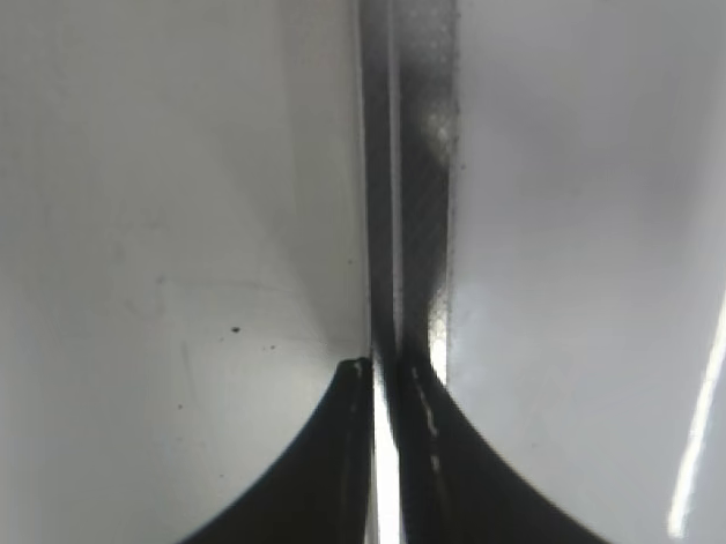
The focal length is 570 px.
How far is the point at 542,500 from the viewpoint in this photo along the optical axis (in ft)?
0.235

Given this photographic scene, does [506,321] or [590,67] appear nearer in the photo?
[590,67]

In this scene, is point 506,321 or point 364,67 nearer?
point 364,67

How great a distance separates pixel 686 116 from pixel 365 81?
0.060m

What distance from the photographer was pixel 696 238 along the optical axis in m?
0.117

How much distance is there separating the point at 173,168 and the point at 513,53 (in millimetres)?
65

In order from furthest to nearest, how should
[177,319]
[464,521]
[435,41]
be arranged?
1. [177,319]
2. [435,41]
3. [464,521]

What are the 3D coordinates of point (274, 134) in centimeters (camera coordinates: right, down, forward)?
(-1.6, -2.5, 10.4)

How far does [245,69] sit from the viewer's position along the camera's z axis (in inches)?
3.93

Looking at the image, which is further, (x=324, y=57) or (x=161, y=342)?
(x=161, y=342)

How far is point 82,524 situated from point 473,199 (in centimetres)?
12.1

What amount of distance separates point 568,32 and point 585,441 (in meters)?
0.092

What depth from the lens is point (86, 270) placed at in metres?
0.114

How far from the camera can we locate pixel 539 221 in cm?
11.3

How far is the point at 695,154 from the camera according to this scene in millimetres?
109

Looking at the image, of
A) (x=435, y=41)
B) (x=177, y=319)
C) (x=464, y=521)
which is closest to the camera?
(x=464, y=521)

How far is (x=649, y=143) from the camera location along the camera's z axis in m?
0.108

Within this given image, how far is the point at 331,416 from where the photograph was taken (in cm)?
9.3

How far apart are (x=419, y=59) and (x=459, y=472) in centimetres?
6.8

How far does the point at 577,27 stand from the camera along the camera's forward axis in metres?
0.098

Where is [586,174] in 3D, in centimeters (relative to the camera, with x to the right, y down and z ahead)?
(4.3, -1.9, 11.0)

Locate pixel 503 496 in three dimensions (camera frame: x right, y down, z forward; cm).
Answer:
(1.7, 2.8, 7.2)

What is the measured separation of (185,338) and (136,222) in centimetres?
2.7
